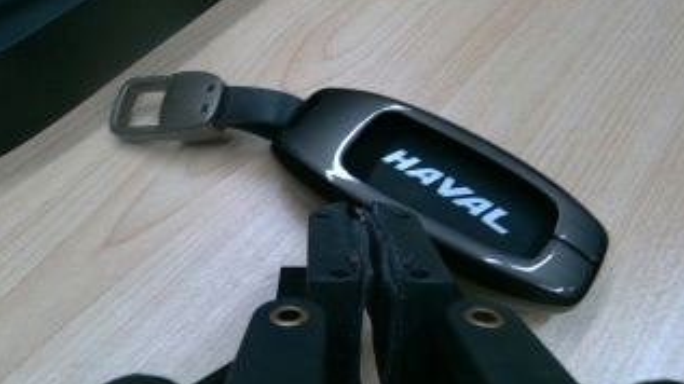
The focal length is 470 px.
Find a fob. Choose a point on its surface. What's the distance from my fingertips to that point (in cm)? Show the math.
Where the fingertips would meet: pixel (353, 247), depth ≈ 11.4 cm
Fob: pixel (372, 149), depth ≈ 12.7 cm
Forward = object depth − fingertip depth = 12.7 − 11.4 = 1.3 cm
Right of the fingertips ≈ 0.6 cm
Down from the fingertips ≈ -2.5 cm
Distance = √(forward² + right² + down²) = √(1.3² + 0.6² + (-2.5)²) = 2.9 cm
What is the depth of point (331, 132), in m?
0.13
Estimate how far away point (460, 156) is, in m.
0.12
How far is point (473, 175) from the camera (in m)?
0.12
